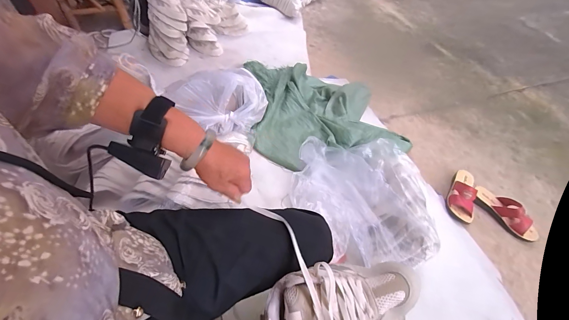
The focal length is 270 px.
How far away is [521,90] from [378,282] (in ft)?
5.950

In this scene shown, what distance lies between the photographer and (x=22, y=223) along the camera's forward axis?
156mm

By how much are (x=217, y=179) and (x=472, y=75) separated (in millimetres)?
1753

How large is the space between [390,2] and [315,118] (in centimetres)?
173.4

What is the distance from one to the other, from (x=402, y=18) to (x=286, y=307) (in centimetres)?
222.2

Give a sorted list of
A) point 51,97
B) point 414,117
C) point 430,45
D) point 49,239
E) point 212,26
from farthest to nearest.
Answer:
point 430,45 → point 212,26 → point 414,117 → point 51,97 → point 49,239

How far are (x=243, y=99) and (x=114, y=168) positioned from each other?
0.432 metres

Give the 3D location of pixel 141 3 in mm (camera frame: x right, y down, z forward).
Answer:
(-731, -800, 1385)

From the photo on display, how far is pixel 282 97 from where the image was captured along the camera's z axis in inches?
48.27

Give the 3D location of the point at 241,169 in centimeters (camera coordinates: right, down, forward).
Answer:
(-6.1, 1.3, 38.0)

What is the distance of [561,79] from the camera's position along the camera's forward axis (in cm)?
175.3

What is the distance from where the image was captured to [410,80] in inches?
54.31

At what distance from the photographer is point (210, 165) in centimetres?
34.9

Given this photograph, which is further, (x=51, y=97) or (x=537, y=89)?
(x=537, y=89)

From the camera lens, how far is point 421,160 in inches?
42.61

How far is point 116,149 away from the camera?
1.111ft

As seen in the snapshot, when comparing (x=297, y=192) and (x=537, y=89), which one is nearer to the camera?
(x=297, y=192)

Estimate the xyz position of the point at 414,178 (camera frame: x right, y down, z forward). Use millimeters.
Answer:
(404, 57, 843)

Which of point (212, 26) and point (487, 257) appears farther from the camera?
point (212, 26)

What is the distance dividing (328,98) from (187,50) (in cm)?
72.8

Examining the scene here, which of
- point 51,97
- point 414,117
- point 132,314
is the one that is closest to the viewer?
point 132,314

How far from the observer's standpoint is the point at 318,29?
5.702 feet

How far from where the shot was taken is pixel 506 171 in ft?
3.727
